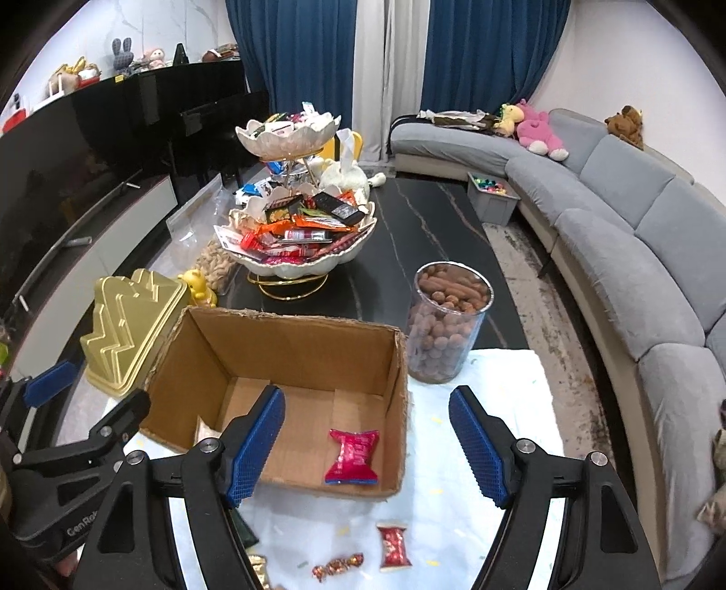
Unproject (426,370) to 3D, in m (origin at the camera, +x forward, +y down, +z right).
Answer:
(0.367, 0.079, 0.080)

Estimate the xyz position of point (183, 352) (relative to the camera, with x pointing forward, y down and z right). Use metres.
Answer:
(0.255, 0.044, -0.200)

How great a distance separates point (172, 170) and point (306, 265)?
1522mm

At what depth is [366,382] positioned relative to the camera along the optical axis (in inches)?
13.10

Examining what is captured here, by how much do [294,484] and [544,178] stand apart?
1583mm

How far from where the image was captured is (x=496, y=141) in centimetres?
148.4

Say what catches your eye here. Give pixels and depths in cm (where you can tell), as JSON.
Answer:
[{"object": "red snack packet", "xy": [353, 456], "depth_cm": 28.5}, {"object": "small red packet", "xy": [394, 545], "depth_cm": 22.2}, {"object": "counter", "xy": [490, 409]}]

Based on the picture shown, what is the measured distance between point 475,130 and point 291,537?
7.267 feet

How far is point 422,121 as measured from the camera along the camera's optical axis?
1627 mm

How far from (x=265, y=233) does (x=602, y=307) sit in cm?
102.8

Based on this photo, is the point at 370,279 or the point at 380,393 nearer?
the point at 380,393

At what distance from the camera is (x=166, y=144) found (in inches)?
41.72

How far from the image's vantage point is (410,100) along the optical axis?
1.864 meters

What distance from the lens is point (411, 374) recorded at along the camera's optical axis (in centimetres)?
38.5

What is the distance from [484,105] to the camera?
5.909ft

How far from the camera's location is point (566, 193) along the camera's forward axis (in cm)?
99.1

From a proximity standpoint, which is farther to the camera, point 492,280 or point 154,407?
point 492,280

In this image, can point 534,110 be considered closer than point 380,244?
No
